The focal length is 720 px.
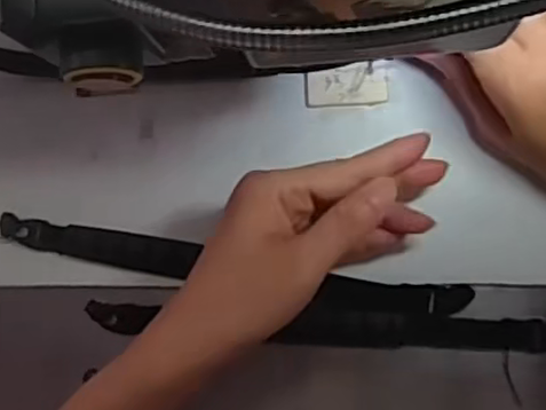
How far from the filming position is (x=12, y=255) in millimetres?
371

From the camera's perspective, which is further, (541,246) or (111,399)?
(541,246)

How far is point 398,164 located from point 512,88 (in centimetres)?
5.5

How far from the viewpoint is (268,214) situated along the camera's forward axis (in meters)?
0.30

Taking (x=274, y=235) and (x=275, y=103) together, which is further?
(x=275, y=103)

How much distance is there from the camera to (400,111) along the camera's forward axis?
359 mm

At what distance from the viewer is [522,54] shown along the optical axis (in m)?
0.29

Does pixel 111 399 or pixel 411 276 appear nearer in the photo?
pixel 111 399

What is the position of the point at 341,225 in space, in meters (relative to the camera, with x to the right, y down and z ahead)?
(0.028, 0.008, 0.295)

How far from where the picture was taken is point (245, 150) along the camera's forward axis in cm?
36.4

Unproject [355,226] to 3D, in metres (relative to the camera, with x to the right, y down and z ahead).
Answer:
(0.034, 0.009, 0.296)

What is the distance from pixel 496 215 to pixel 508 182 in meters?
0.02

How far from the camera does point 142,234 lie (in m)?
0.36

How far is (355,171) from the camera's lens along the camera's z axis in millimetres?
309

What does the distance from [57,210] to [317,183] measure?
0.15 meters

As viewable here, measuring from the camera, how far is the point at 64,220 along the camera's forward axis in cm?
36.7

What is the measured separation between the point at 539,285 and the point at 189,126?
0.19 meters

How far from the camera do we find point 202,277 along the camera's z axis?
300 millimetres

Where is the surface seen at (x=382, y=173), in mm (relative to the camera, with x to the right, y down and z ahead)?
(47, -13, 310)

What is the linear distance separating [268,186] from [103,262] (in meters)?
0.12

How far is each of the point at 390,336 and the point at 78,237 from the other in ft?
0.54
